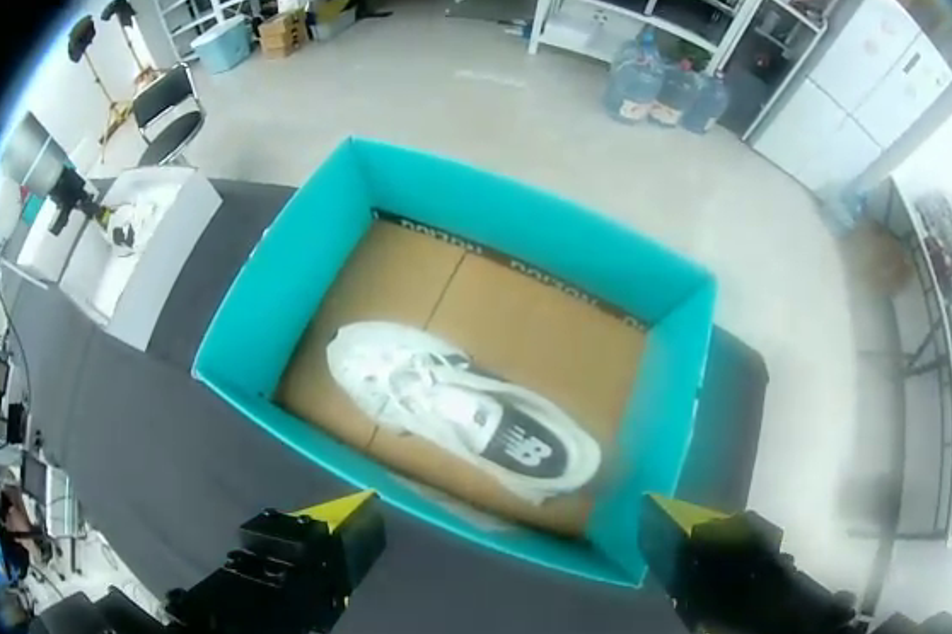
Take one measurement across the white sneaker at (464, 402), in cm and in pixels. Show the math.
Actual size ≈ 7.3 cm
Edges: (442, 447), (480, 372)
Apparent size = sqrt((480 - 442)^2 + (447 - 372)^2) = 84 px
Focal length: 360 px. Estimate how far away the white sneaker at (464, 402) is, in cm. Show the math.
Distance from the camera = focal length * actual size / apparent size = 360 * 7.3 / 84 = 31.3 cm
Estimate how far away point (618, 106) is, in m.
1.570
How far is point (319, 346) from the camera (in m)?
0.382
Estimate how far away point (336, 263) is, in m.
0.396
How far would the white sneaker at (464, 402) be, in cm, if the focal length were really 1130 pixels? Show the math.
Distance from the camera = focal length * actual size / apparent size = 1130 * 7.3 / 84 = 98.2 cm
